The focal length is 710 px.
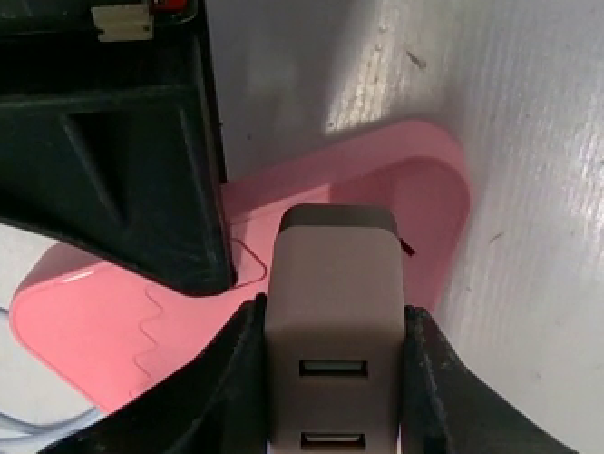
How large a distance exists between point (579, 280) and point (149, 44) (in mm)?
146

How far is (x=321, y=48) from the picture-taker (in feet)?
0.686

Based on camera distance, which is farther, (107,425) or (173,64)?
(173,64)

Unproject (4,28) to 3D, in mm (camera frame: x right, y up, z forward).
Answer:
(-54, 36, 135)

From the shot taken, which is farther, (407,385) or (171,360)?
(171,360)

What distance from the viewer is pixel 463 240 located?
21.8 cm

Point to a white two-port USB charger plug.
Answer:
(334, 287)

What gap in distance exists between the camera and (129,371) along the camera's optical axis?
0.700ft

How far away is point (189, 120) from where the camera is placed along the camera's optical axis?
5.53 inches

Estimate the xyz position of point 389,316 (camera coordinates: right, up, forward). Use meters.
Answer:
(0.016, -0.016, 0.128)

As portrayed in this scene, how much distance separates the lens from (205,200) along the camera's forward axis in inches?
6.47

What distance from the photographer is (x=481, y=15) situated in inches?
7.62

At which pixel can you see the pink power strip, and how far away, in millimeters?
(403, 184), 182 millimeters

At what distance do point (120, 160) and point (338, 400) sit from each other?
0.226ft

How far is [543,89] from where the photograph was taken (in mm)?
196

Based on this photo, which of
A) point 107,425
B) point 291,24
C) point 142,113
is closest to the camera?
point 107,425

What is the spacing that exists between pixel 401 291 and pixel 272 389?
0.099ft

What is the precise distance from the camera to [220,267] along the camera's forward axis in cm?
18.5
